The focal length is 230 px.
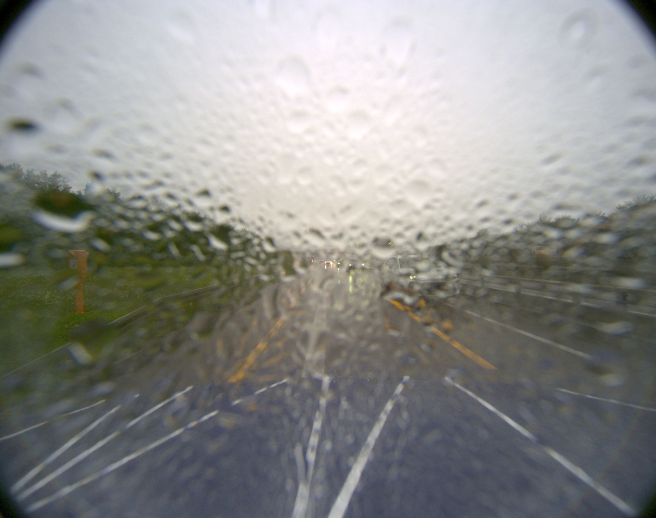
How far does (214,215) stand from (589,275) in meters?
61.3

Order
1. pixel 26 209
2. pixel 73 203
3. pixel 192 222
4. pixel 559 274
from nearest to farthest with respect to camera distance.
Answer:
pixel 559 274
pixel 26 209
pixel 73 203
pixel 192 222

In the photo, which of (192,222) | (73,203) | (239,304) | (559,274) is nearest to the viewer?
(239,304)

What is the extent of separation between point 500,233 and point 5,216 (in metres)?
79.3

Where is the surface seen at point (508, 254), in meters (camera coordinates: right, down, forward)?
(37.19, -1.58, 47.87)

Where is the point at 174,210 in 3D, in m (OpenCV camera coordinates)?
(-29.68, -9.83, 44.20)

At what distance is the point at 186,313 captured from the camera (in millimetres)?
6506

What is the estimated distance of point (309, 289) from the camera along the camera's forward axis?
12.5 meters

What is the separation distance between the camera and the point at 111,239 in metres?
33.4

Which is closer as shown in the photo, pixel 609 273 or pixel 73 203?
pixel 609 273

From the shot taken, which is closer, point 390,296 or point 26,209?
point 390,296

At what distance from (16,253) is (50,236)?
5.16 metres

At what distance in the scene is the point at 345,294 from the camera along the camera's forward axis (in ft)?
34.5

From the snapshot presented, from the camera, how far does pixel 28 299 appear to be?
7868mm

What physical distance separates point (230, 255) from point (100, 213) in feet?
76.4

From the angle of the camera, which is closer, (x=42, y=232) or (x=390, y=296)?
(x=390, y=296)

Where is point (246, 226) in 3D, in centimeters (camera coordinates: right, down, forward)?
(-2262, -951, 6264)

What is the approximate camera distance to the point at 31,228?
84.2 feet

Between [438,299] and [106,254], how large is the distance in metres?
42.9

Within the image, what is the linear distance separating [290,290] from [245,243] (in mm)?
54668

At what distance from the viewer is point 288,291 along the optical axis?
1198 centimetres

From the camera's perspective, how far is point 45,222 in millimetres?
26074

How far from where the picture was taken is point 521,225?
46107 mm
